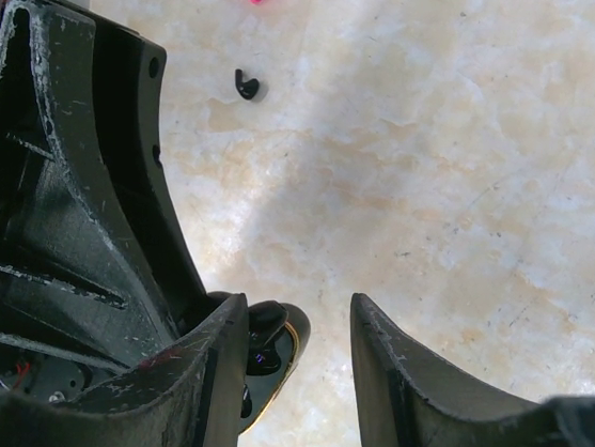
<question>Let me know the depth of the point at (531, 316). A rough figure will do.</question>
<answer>That's 30 cm.</answer>
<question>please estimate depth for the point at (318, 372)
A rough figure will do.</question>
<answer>It's about 35 cm away.</answer>
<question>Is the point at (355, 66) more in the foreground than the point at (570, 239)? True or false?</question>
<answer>False.</answer>
